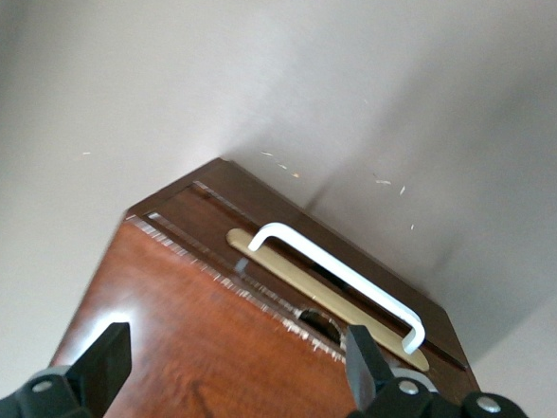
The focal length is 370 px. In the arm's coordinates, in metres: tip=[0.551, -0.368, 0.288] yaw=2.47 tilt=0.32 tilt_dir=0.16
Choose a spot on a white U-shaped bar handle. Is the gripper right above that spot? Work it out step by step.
White U-shaped bar handle: pixel (279, 230)
Where the gripper would land: (306, 168)
Error right in the image ≈ -0.006 m
Error up in the image ≈ -0.012 m
Image right, in the arm's axes = (cos(yaw), sin(yaw)) = (cos(2.47), sin(2.47)) = (-0.783, 0.622)
Image up, in the arm's axes = (-sin(yaw), cos(yaw)) = (-0.622, -0.783)
Move = error right × image right + error up × image up = -0.006 × (-0.783, 0.622) + (-0.012) × (-0.622, -0.783) = (0.012, 0.006) m
Goal = tip + move = (0.551, -0.368) + (0.012, 0.006) = (0.563, -0.362) m
Length of the move = √(0.012² + 0.006²) = 0.013 m
Lined up (within 0.02 m)? 0.013 < 0.02, so yes
